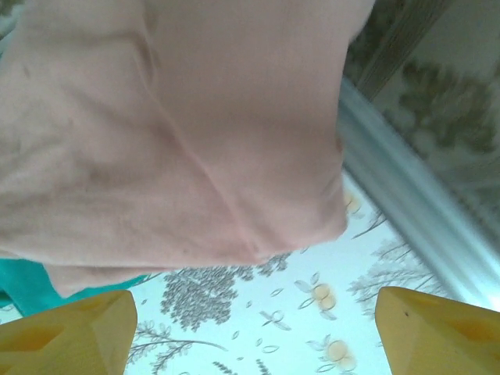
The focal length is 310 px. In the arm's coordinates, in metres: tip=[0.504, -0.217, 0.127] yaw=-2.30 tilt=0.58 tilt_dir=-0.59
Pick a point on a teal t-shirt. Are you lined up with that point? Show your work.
Teal t-shirt: at (23, 284)
Where the gripper would land: (269, 263)
Gap right in the picture ≈ -0.148 m
Gap up in the picture ≈ -0.009 m
Picture right, in the arm's axes = (cos(yaw), sin(yaw)) = (cos(-2.30), sin(-2.30)) = (-0.666, -0.746)
Picture up, in the arm's axes = (-sin(yaw), cos(yaw)) = (0.746, -0.666)
Move = gap right × picture right + gap up × picture up = -0.148 × (-0.666, -0.746) + (-0.009) × (0.746, -0.666) = (0.092, 0.116) m
New position = tip + move = (0.504, -0.217) + (0.092, 0.116) = (0.596, -0.101) m
Distance to move = √(0.092² + 0.116²) = 0.148 m
Lined up (within 0.02 m)? 0.148 ≥ 0.02, so no
